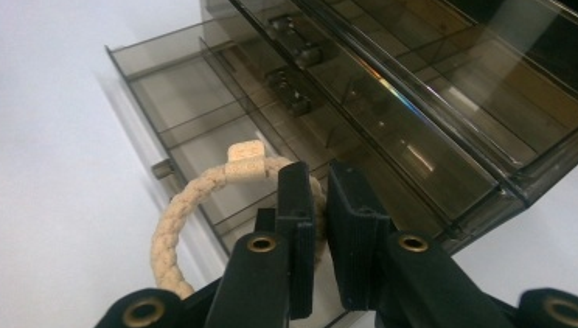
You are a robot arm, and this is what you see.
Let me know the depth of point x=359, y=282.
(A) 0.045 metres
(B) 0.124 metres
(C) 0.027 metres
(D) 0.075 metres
D
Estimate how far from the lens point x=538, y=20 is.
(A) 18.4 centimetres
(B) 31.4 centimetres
A
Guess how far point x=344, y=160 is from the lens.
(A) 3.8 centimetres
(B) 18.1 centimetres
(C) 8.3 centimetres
B
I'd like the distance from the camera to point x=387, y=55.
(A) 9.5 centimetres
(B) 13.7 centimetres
B
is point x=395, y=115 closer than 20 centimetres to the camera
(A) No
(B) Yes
B
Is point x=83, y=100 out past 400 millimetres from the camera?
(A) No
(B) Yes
A
